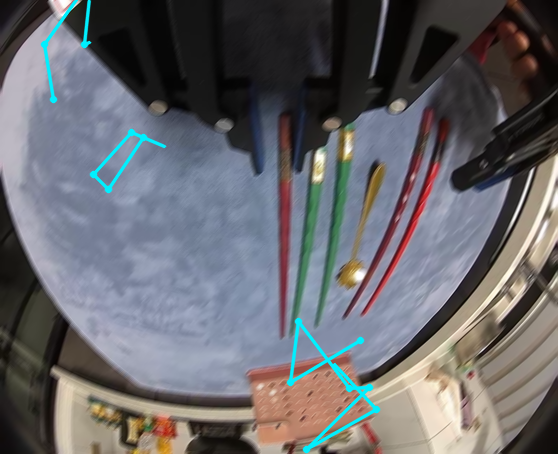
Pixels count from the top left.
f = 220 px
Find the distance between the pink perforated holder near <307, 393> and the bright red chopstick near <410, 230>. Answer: 29.0 centimetres.
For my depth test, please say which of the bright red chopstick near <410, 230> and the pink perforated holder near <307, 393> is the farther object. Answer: The pink perforated holder.
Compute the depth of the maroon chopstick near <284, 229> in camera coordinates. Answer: 15.2 centimetres.
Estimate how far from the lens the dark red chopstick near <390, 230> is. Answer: 17.4 centimetres.
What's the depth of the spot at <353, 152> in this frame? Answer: 13.2 centimetres.
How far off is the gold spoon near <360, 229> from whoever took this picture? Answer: 16.9 centimetres.
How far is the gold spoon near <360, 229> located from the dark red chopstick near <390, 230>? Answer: 3.3 centimetres.
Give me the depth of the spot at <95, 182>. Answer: 10.6 centimetres.
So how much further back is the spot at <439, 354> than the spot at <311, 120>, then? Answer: 43.2 centimetres.
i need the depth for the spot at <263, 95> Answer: 10.4 centimetres.
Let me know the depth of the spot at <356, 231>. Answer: 16.9 centimetres.
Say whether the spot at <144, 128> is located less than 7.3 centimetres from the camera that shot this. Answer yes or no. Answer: No.
